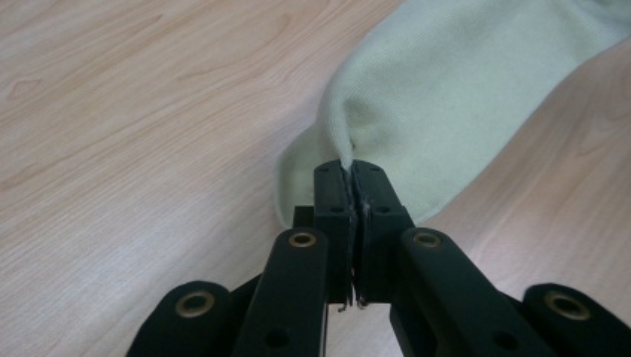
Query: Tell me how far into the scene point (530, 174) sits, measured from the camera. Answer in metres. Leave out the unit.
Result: 0.212
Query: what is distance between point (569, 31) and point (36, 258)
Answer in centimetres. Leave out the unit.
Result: 26.6
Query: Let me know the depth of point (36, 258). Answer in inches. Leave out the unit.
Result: 6.6
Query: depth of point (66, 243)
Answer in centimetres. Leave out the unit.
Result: 17.3
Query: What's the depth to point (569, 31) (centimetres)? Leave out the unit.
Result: 12.1
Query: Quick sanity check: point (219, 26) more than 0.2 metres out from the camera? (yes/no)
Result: yes
